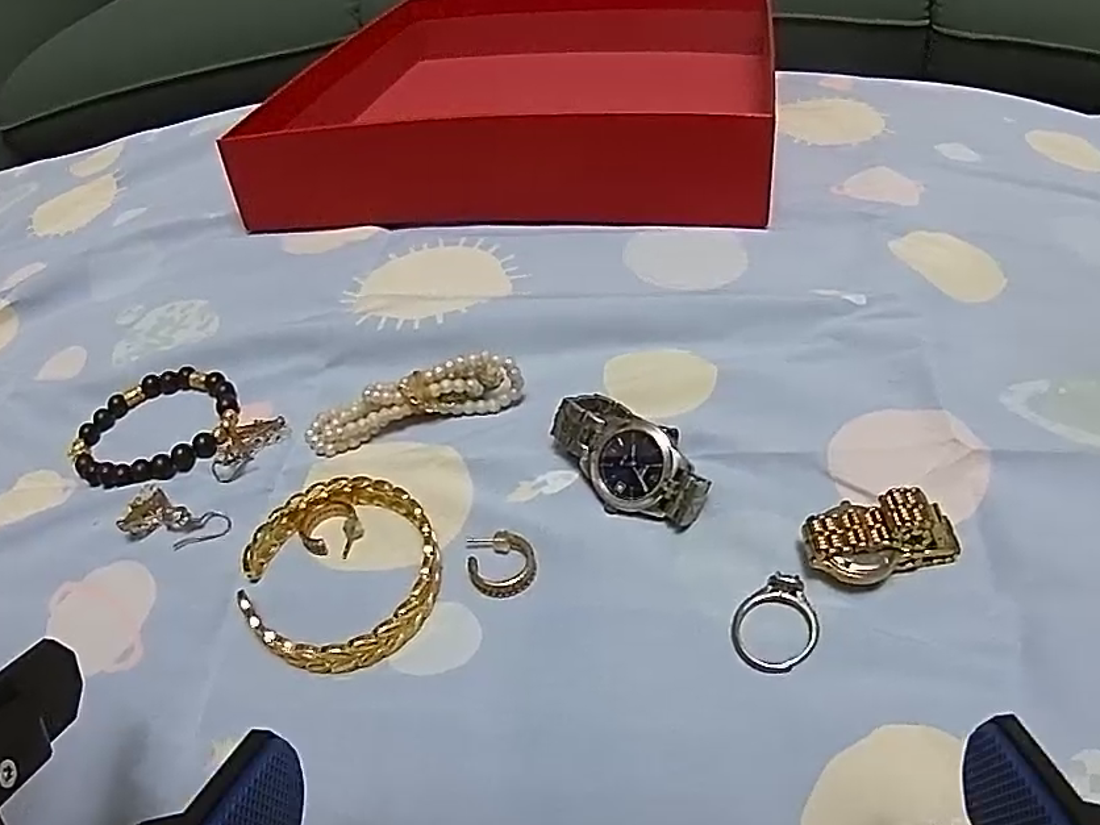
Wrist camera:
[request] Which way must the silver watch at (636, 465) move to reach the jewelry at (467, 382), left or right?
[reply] Left
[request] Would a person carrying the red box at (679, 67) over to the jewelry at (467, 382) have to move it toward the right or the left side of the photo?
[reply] Left
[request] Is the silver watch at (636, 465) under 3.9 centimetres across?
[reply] Yes
